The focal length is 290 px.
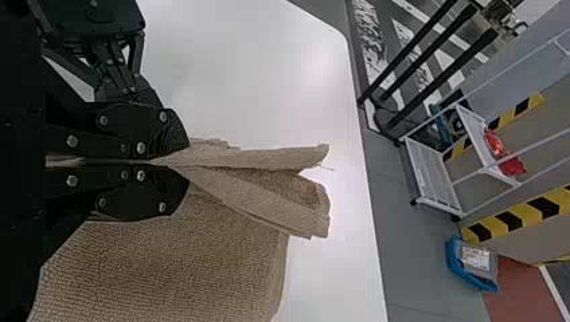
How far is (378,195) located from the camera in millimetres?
1759

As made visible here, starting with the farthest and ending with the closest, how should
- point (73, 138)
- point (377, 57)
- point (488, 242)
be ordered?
1. point (377, 57)
2. point (488, 242)
3. point (73, 138)

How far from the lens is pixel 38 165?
0.119 m

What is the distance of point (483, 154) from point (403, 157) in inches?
22.32

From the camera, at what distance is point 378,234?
1581mm

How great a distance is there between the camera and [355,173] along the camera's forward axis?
0.461m

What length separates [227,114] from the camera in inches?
16.11

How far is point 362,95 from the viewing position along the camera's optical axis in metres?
2.221

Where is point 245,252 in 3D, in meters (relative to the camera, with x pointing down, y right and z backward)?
(0.092, -0.043, -0.286)

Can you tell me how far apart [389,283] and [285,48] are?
4.211 ft

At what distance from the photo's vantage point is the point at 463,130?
223.5 cm

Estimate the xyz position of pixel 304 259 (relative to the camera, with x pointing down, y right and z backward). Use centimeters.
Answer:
(11.5, 1.7, -33.5)

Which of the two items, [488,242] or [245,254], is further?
[488,242]

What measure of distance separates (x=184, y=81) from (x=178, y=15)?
0.150m

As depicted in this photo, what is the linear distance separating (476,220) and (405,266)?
70.8 centimetres

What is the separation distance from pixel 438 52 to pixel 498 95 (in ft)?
8.309

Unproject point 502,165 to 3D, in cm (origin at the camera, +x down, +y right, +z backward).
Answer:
(3.3, 120.0, -163.3)

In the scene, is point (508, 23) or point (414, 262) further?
point (508, 23)

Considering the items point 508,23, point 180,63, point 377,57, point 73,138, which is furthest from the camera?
point 508,23

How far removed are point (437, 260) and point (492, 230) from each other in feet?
1.486

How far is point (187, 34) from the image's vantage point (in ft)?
1.521

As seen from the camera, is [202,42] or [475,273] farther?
[475,273]

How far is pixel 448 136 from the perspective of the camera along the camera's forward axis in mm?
2320
